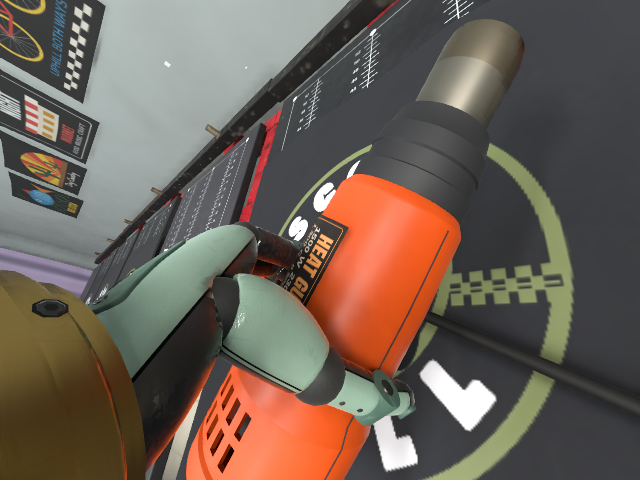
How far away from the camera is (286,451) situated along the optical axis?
10.5 centimetres

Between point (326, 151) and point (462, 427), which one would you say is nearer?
point (462, 427)

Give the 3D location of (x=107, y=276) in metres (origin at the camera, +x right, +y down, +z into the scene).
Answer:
(-1.117, 0.192, 1.465)

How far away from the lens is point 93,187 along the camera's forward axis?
1314 millimetres

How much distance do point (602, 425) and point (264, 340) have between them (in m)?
0.146

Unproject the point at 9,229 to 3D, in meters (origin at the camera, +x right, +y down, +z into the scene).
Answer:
(-2.348, -0.079, 2.107)

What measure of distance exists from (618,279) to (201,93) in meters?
0.872

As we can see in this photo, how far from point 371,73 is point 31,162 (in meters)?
1.533

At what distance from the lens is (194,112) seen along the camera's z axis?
31.93 inches

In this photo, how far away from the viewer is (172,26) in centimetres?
60.1

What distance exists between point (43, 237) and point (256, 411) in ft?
9.735

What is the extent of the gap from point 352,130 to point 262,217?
7.09 inches

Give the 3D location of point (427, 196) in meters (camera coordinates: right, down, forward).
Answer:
(0.042, -0.017, 0.109)

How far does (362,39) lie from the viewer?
41.9 centimetres

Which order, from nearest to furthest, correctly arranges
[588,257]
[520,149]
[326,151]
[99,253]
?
[588,257] → [520,149] → [326,151] → [99,253]

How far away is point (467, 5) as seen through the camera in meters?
0.279

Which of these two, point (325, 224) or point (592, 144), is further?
point (592, 144)

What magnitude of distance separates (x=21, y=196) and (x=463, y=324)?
220.3 cm

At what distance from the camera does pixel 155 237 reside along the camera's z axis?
95.4cm

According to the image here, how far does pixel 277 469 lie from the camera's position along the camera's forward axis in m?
0.106

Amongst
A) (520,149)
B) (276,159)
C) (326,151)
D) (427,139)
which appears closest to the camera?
(427,139)

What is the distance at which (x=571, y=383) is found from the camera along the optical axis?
0.373ft
